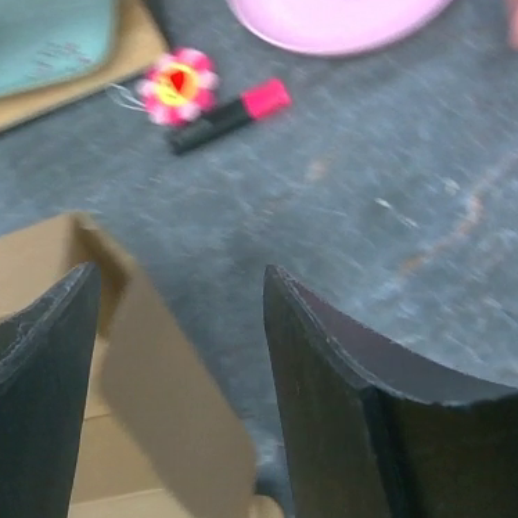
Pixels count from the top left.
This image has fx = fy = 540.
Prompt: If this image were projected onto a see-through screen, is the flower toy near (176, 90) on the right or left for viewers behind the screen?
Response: right

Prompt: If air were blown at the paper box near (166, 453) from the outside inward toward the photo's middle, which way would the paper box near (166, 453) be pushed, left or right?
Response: right

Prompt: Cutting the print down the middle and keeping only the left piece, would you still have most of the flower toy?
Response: yes

